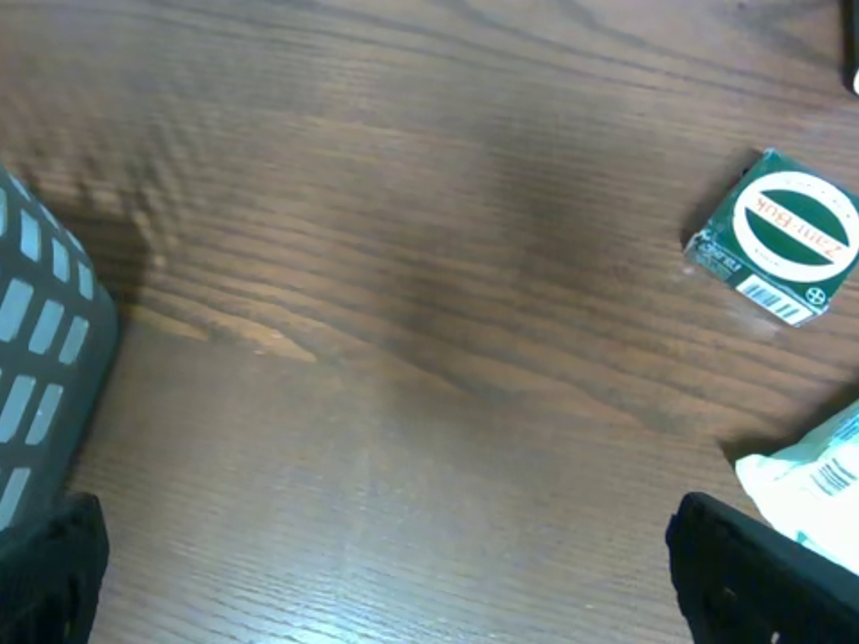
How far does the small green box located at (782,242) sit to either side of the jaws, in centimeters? Maybe 19 cm right.
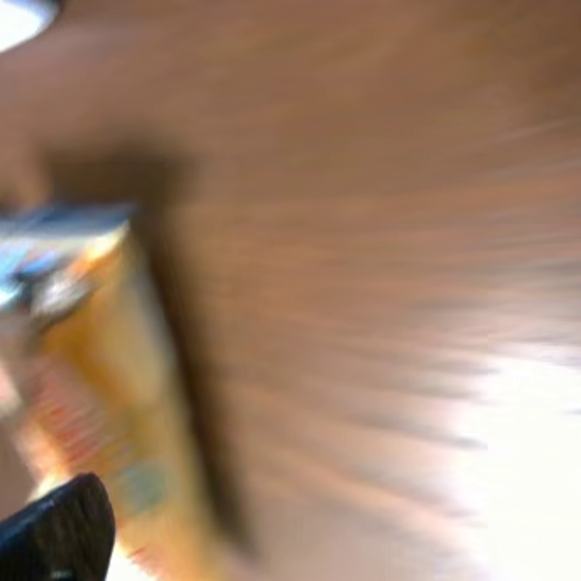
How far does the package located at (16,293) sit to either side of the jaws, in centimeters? Maybe 13 cm left.
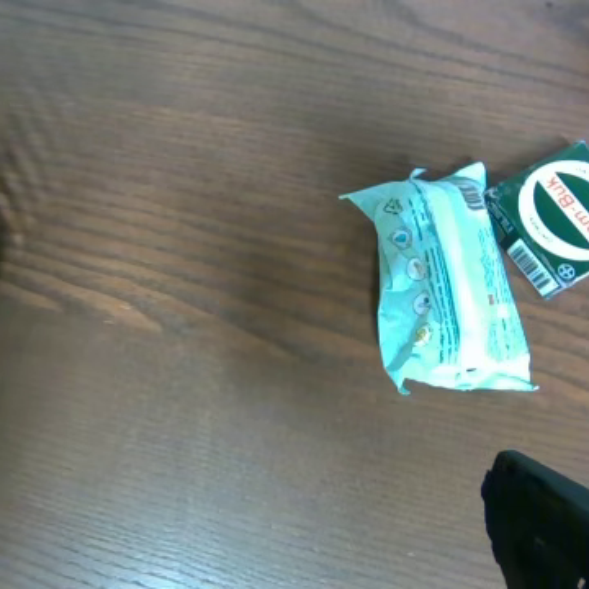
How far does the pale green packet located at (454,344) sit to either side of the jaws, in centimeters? Maybe 11 cm right.
